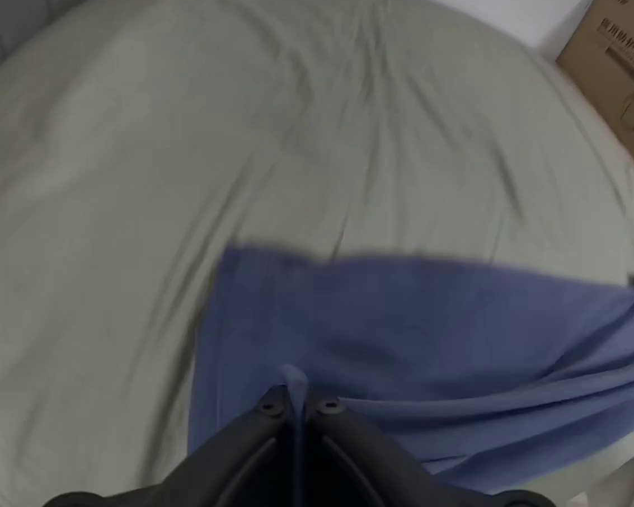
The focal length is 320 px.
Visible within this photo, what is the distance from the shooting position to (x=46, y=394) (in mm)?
116

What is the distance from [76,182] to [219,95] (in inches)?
5.78

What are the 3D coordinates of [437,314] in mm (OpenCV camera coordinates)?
(72, 36, 180)

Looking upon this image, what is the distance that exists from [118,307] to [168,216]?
0.07 meters

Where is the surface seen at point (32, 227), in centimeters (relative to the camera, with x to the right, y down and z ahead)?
(-19.3, -1.9, 15.9)

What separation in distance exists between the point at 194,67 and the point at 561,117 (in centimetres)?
66.7

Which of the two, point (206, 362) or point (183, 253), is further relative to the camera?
point (183, 253)

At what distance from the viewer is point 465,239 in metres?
0.24

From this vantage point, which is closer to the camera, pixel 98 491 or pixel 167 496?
pixel 167 496

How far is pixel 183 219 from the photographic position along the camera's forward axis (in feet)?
0.62

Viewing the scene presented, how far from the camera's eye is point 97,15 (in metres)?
0.33

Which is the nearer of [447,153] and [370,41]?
[447,153]

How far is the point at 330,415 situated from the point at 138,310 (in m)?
0.13

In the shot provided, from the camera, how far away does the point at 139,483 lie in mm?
110

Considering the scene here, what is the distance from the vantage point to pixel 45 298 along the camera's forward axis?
0.14 meters

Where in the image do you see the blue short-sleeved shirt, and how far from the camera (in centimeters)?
[444, 348], 16.9 centimeters

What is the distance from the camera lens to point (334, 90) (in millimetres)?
302

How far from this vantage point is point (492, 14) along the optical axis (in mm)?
784
